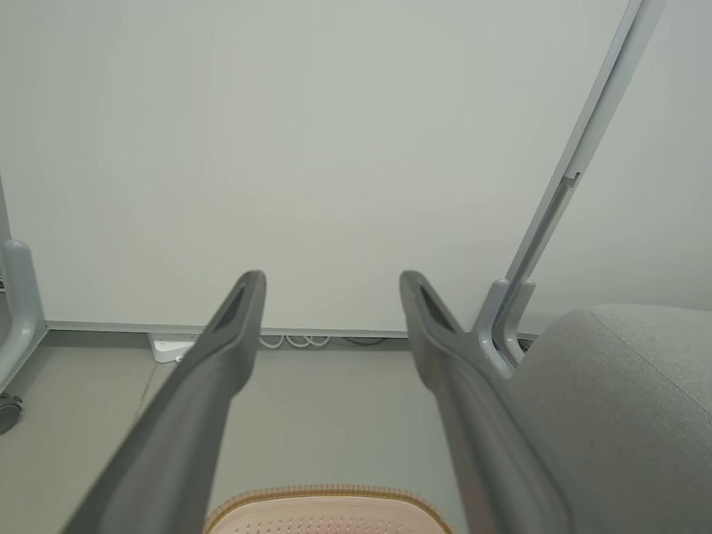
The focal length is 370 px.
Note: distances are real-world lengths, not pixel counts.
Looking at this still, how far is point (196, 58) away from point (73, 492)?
2.144 ft

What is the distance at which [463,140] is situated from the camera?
0.671 m

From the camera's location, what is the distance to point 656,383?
47.5 centimetres

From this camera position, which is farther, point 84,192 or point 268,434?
point 268,434

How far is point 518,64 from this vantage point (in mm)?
622

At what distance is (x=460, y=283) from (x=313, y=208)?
0.395 meters

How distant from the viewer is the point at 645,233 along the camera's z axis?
0.911 metres

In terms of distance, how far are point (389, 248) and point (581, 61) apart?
48.9cm

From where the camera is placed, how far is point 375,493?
1.474 feet

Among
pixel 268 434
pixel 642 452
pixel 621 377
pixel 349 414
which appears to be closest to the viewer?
pixel 642 452

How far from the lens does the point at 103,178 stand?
560 millimetres

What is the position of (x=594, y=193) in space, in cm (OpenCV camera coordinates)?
(52.7, -16.3, 81.0)

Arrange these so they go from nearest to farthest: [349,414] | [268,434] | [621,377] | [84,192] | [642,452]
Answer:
[642,452], [621,377], [84,192], [268,434], [349,414]

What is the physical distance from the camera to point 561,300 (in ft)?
3.179

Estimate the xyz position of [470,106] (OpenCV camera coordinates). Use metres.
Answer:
(0.202, -0.286, 0.641)

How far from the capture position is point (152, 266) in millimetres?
655

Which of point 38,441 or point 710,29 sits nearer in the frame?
point 38,441

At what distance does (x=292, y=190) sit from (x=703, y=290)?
1264 millimetres

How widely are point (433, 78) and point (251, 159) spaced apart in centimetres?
33.4

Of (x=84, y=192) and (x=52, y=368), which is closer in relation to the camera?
(x=84, y=192)

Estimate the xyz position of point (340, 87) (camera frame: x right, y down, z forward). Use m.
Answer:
(-0.027, -0.289, 0.576)

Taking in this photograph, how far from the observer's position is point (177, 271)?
67.1 centimetres

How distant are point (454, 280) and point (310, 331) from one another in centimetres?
34.6
